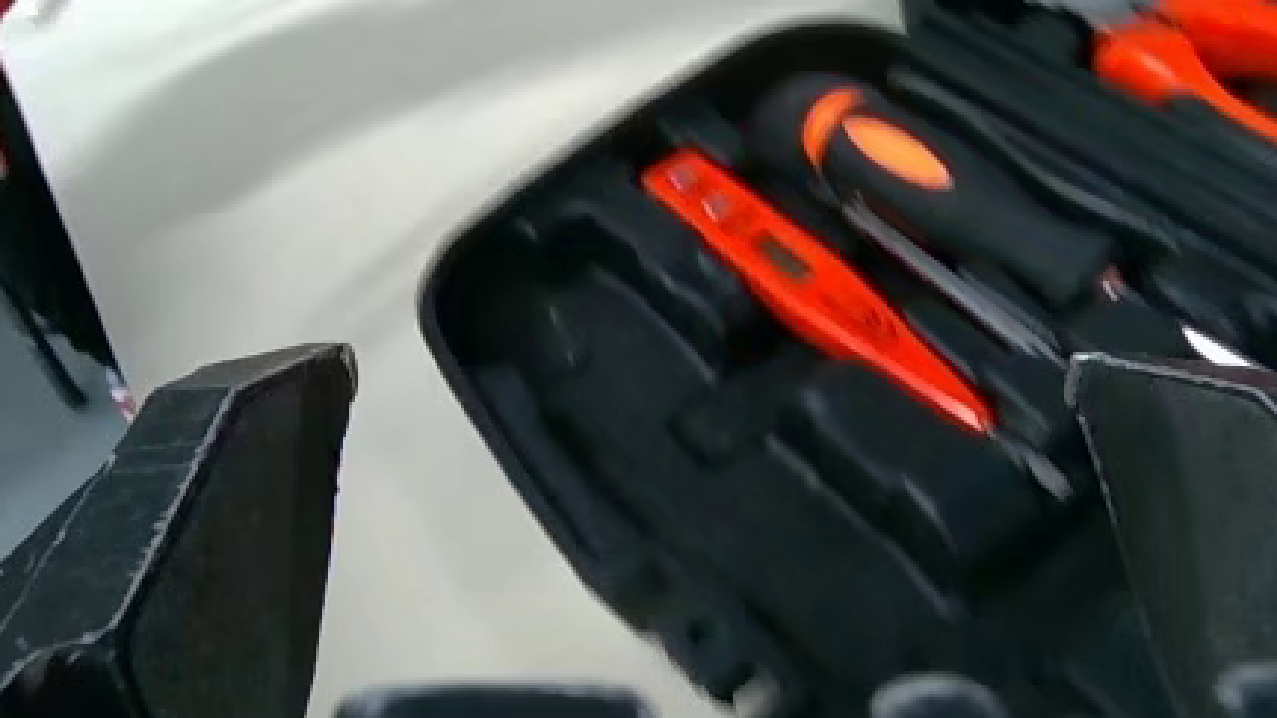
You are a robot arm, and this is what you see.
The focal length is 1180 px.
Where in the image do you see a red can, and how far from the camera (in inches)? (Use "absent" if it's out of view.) absent
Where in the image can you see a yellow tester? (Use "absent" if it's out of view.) absent
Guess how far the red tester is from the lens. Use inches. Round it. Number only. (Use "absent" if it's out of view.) 10
